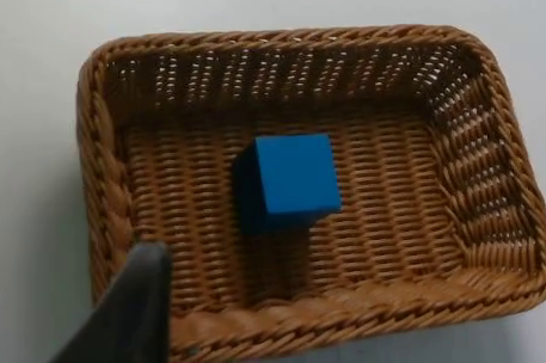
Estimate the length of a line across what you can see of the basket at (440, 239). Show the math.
Physical size ~ 19.9 cm
Edges: (295, 31), (332, 343)
Apparent size = sqrt((332 - 295)**2 + (343 - 31)**2) = 314 px
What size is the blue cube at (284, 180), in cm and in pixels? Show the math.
Physical size ~ 6.0 cm
Edges: (278, 136), (291, 227)
Apparent size = sqrt((291 - 278)**2 + (227 - 136)**2) = 92 px
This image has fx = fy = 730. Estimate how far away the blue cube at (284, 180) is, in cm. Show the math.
Depth = focal length * physical size / apparent size = 730 * 6.0 / 92 = 47.6 cm
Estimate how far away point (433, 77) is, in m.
0.547
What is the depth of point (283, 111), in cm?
52.9
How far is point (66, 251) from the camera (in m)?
0.459
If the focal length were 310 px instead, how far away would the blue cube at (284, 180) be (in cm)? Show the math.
Depth = focal length * physical size / apparent size = 310 * 6.0 / 92 = 20.2 cm
